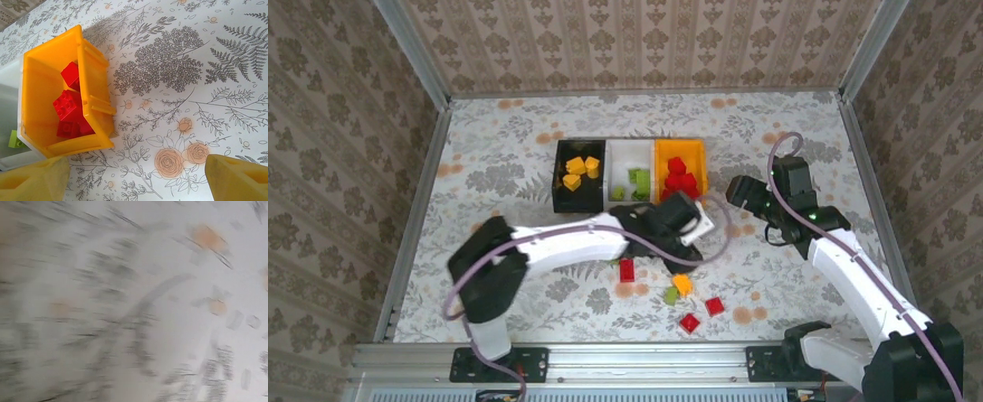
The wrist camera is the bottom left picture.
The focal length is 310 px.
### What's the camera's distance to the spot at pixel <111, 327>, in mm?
172

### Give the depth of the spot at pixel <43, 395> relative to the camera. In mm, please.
165

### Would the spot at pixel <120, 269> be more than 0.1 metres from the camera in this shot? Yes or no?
Yes

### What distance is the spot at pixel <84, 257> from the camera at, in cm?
17.9

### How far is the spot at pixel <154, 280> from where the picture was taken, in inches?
7.0

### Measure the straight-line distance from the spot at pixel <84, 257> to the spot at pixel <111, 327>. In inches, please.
1.7

